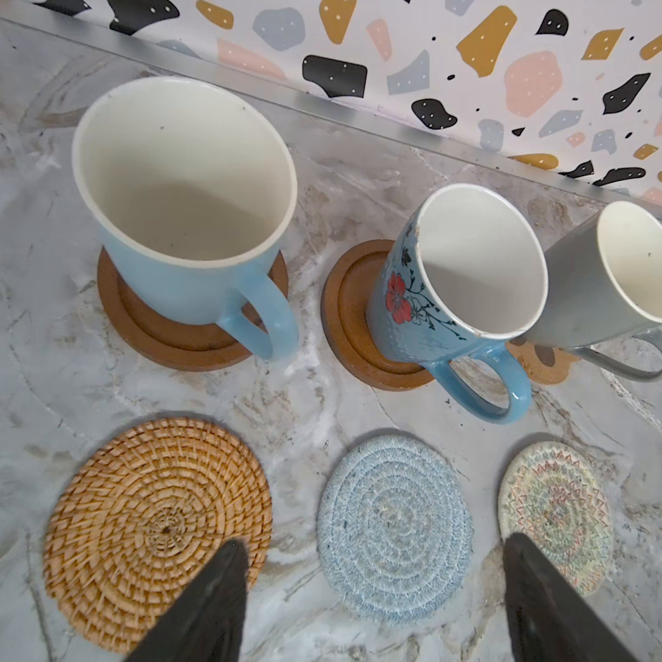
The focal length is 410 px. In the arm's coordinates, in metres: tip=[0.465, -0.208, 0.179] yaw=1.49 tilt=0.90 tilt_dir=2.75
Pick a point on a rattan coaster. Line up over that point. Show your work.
Rattan coaster: pixel (168, 491)
Going straight down, the gripper lands at: (264, 531)
Gap right in the image ~ -0.052 m
Gap up in the image ~ 0.020 m
Image right, in the arm's axes = (cos(yaw), sin(yaw)) = (cos(1.49), sin(1.49)) = (0.081, 0.997)
Image up, in the arm's axes = (-sin(yaw), cos(yaw)) = (-0.997, 0.081)
Move = gap right * image right + gap up * image up = -0.052 * (0.081, 0.997) + 0.020 * (-0.997, 0.081) = (-0.024, -0.050) m
Target = tip + move = (0.465, -0.208) + (-0.024, -0.050) = (0.441, -0.258) m
Distance to move = sqrt((-0.024)**2 + (-0.050)**2) = 0.055 m
Lined up before the move (within 0.02 m)? 0.055 >= 0.02, so no
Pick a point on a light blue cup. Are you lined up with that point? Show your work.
Light blue cup: pixel (184, 172)
Going straight down, the gripper lands at: (264, 531)
Gap right in the image ~ -0.065 m
Gap up in the image ~ 0.159 m
Image right, in the arm's axes = (cos(yaw), sin(yaw)) = (cos(1.49), sin(1.49)) = (0.081, 0.997)
Image up, in the arm's axes = (-sin(yaw), cos(yaw)) = (-0.997, 0.081)
Move = gap right * image right + gap up * image up = -0.065 * (0.081, 0.997) + 0.159 * (-0.997, 0.081) = (-0.164, -0.052) m
Target = tip + move = (0.465, -0.208) + (-0.164, -0.052) = (0.301, -0.260) m
Distance to move = sqrt((-0.164)**2 + (-0.052)**2) = 0.172 m
Lined up (within 0.02 m)? 0.172 >= 0.02, so no
